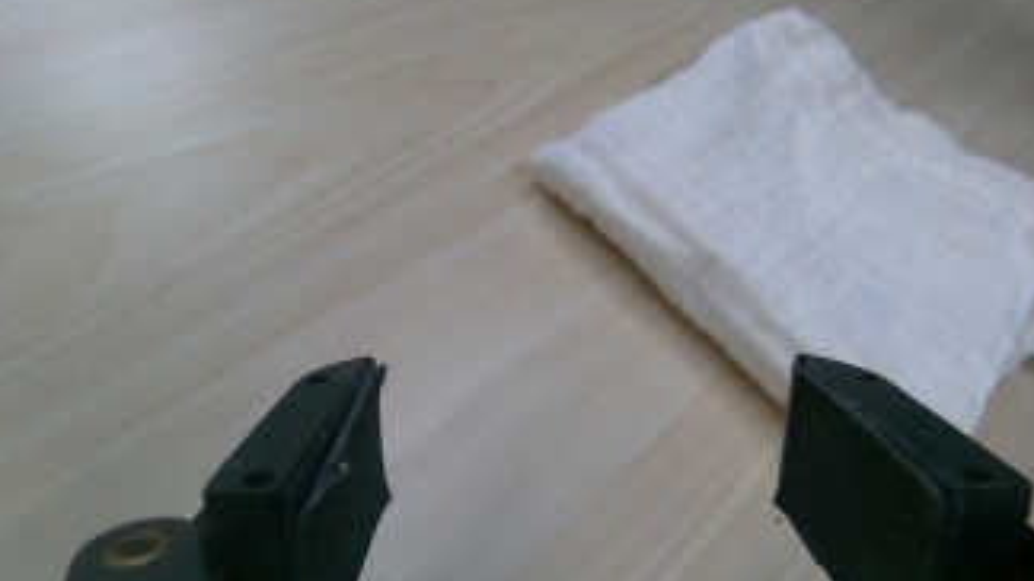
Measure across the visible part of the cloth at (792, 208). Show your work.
Physical span ≈ 15.7 cm
Opposite edges: (606, 110), (1027, 332)
Span in pixels = √((1027 - 606)² + (332 - 110)²) = 476 px
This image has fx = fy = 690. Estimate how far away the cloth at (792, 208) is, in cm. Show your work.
Depth = focal length · physical span / span in pixels = 690 · 15.7 / 476 = 22.8 cm
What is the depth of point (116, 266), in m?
0.18
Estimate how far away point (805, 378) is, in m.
0.09
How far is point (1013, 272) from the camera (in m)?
0.24
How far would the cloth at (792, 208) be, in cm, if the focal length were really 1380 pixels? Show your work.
Depth = focal length · physical span / span in pixels = 1380 · 15.7 / 476 = 45.5 cm
